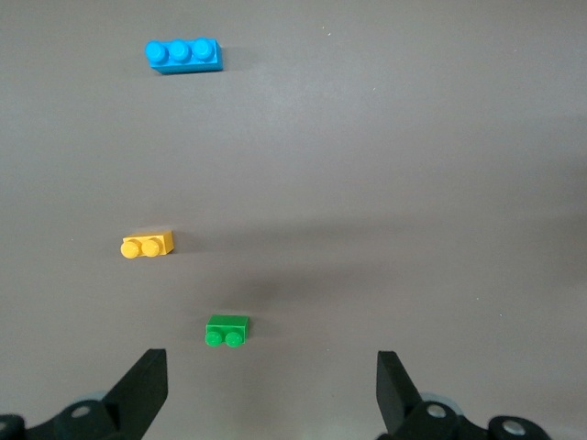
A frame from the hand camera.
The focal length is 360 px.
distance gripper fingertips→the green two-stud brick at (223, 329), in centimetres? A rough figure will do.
42 cm

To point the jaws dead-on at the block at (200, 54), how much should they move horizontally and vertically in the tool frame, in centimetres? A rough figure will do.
Left by 12 cm, then up by 26 cm

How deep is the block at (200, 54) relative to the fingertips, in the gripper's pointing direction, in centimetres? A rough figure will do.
34 cm

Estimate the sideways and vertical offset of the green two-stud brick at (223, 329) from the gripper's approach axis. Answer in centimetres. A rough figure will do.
Left by 11 cm, then down by 14 cm

